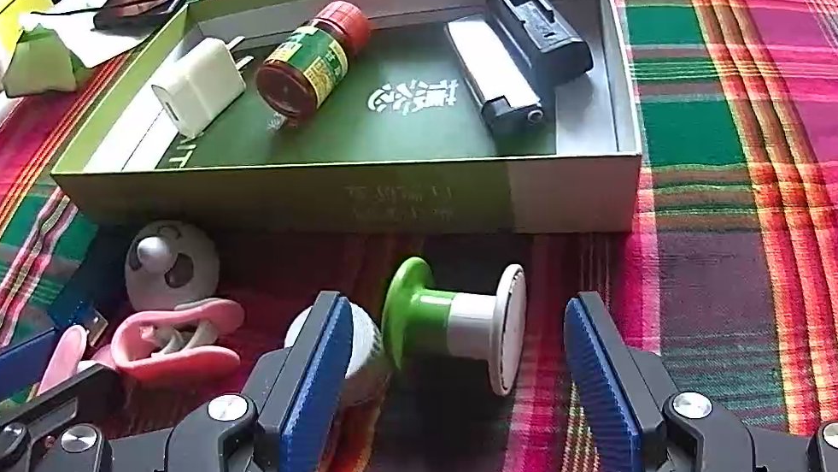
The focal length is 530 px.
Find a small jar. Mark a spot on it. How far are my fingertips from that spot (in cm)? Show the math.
Where the fingertips would meet: at (458, 317), depth ~ 12.9 cm
Small jar: at (302, 71), depth ~ 20.9 cm
Forward = object depth - fingertip depth = 20.9 - 12.9 = 8.0 cm
Right of the fingertips ~ -6.4 cm
Down from the fingertips ~ -7.8 cm
Total distance = sqrt(forward**2 + right**2 + down**2) = sqrt(8.0**2 + (-6.4)**2 + (-7.8)**2) = 12.9 cm
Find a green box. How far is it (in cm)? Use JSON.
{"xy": [354, 168], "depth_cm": 15.1}
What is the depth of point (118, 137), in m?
0.229
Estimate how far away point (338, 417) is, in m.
0.136
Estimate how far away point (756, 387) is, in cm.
11.7
